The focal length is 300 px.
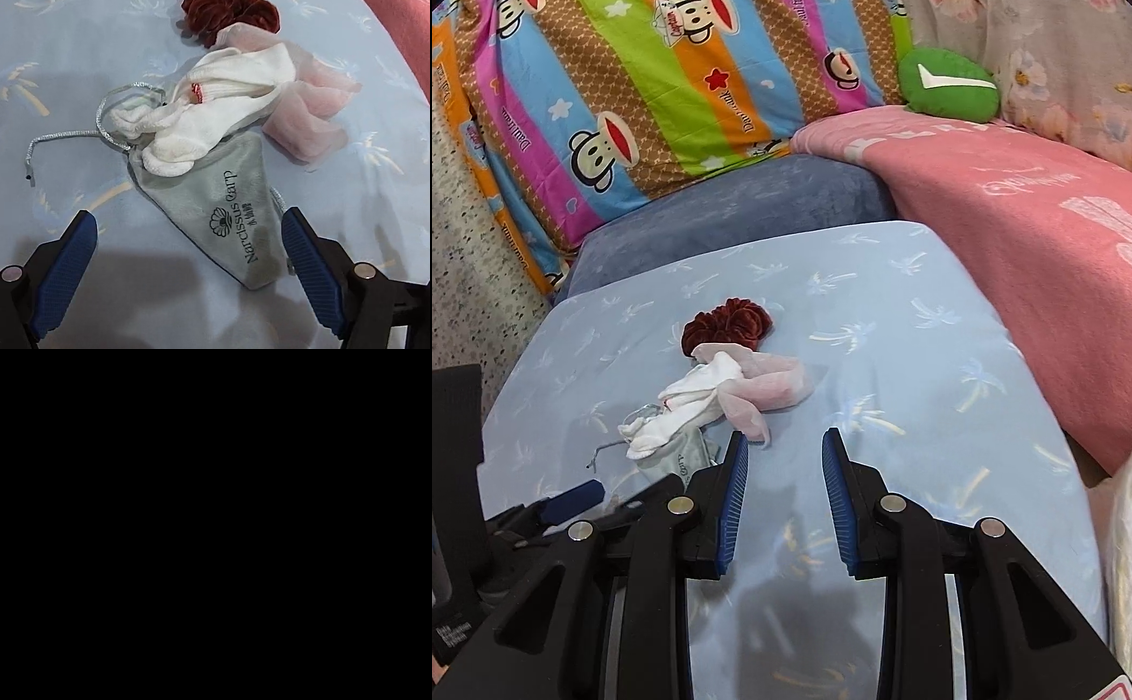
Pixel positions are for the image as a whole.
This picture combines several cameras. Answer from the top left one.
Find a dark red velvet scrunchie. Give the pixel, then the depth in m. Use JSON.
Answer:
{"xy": [227, 10], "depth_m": 0.175}

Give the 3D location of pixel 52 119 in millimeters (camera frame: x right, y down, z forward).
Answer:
(-88, -28, 143)

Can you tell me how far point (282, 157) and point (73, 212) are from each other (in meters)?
0.12

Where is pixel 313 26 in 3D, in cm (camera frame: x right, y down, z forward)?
(9.9, -14.0, 25.3)

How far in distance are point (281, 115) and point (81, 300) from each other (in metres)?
0.14

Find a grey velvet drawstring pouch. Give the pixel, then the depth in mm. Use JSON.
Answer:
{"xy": [227, 208], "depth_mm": 144}

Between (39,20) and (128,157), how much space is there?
0.430ft

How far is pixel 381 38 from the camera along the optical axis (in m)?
0.30

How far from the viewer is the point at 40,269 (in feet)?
0.24

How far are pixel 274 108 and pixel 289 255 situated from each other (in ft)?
0.27

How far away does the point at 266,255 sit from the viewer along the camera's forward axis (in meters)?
0.14

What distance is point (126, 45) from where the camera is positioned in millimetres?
177

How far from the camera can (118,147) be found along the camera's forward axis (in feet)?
0.49

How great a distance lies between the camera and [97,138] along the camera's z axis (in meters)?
0.15

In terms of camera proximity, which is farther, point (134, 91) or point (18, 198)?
point (134, 91)

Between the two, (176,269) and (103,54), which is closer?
(176,269)

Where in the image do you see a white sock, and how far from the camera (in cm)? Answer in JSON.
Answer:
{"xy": [217, 112], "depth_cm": 14.3}

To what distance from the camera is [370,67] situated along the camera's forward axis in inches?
10.03

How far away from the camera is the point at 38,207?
4.88 inches

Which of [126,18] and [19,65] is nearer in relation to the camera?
[19,65]
